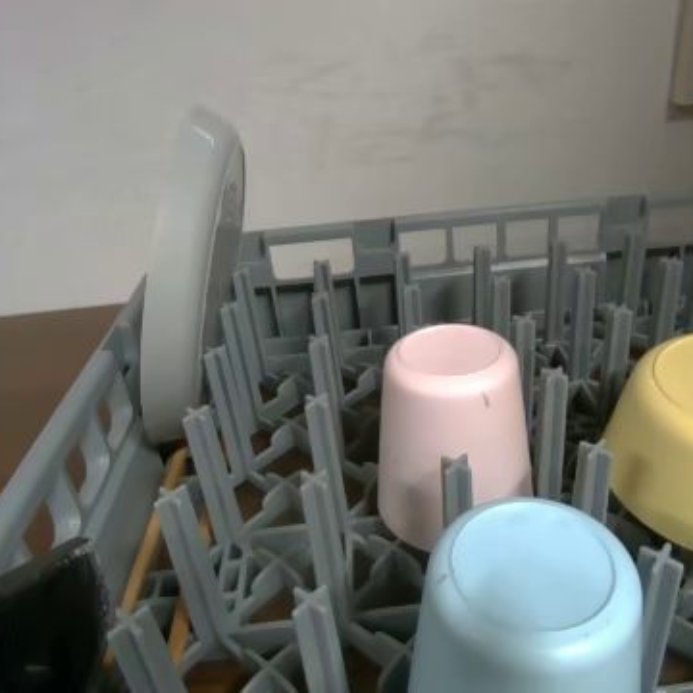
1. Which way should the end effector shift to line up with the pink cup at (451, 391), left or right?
Right
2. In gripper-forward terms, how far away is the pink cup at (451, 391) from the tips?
~0.150m
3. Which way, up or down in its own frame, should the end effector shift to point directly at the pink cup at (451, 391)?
Down
